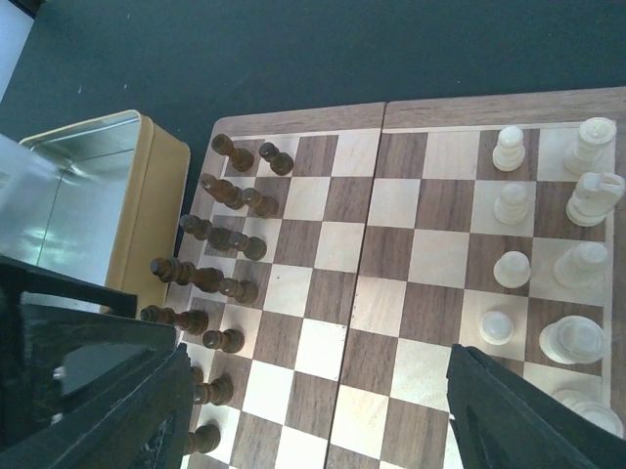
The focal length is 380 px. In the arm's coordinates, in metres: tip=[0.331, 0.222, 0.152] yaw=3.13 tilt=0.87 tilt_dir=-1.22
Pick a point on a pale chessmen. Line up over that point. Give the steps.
Pale chessmen: at (599, 191)
Going straight down, the gripper lands at: (407, 369)
Gap right in the image ≈ 0.090 m
Gap up in the image ≈ 0.069 m
Image right, in the arm's axes = (cos(yaw), sin(yaw)) = (cos(3.13), sin(3.13)) = (-1.000, 0.012)
Image up, in the arm's axes = (-sin(yaw), cos(yaw)) = (-0.012, -1.000)
Move = gap right * image right + gap up * image up = 0.090 * (-1.000, 0.012) + 0.069 * (-0.012, -1.000) = (-0.091, -0.068) m
New position = tip + move = (0.331, 0.222) + (-0.091, -0.068) = (0.240, 0.154) m
Distance to move = sqrt((-0.091)^2 + (-0.068)^2) = 0.114 m
Lined up before moving (within 0.02 m)? 0.114 >= 0.02, so no
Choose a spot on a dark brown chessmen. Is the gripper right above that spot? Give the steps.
Dark brown chessmen: at (242, 160)
Going straight down, the gripper lands at: (407, 369)
Gap right in the image ≈ -0.104 m
Gap up in the image ≈ 0.142 m
Image right, in the arm's axes = (cos(yaw), sin(yaw)) = (cos(3.13), sin(3.13)) = (-1.000, 0.012)
Image up, in the arm's axes = (-sin(yaw), cos(yaw)) = (-0.012, -1.000)
Move = gap right * image right + gap up * image up = -0.104 * (-1.000, 0.012) + 0.142 * (-0.012, -1.000) = (0.102, -0.143) m
New position = tip + move = (0.331, 0.222) + (0.102, -0.143) = (0.433, 0.079) m
Distance to move = sqrt(0.102^2 + (-0.143)^2) = 0.176 m
Lined up (within 0.02 m)? 0.176 >= 0.02, so no
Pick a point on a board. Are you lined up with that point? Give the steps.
Board: at (385, 239)
Going straight down, the gripper lands at: (407, 369)
Gap right in the image ≈ -0.006 m
Gap up in the image ≈ 0.072 m
Image right, in the arm's axes = (cos(yaw), sin(yaw)) = (cos(3.13), sin(3.13)) = (-1.000, 0.012)
Image up, in the arm's axes = (-sin(yaw), cos(yaw)) = (-0.012, -1.000)
Move = gap right * image right + gap up * image up = -0.006 * (-1.000, 0.012) + 0.072 * (-0.012, -1.000) = (0.005, -0.072) m
New position = tip + move = (0.331, 0.222) + (0.005, -0.072) = (0.336, 0.150) m
Distance to move = sqrt(0.005^2 + (-0.072)^2) = 0.072 m
Lined up (within 0.02 m)? 0.072 >= 0.02, so no
